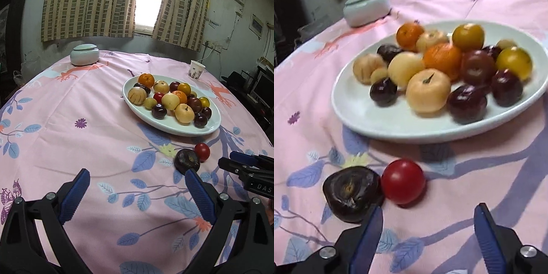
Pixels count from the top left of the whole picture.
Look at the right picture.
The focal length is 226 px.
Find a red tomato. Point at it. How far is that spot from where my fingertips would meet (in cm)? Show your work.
Where the fingertips would meet: at (430, 214), depth ~ 12.9 cm
Red tomato: at (403, 181), depth ~ 15.5 cm
Ahead = object depth - fingertip depth = 15.5 - 12.9 = 2.6 cm
Right of the fingertips ~ -1.8 cm
Down from the fingertips ~ -1.7 cm
Total distance = sqrt(ahead**2 + right**2 + down**2) = sqrt(2.6**2 + (-1.8)**2 + (-1.7)**2) = 3.6 cm
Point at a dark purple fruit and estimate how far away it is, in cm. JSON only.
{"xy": [352, 193], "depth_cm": 15.7}
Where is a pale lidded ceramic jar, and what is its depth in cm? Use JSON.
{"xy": [366, 7], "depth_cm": 49.5}
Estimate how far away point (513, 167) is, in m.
0.17
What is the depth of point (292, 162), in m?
0.22
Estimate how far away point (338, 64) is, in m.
0.38
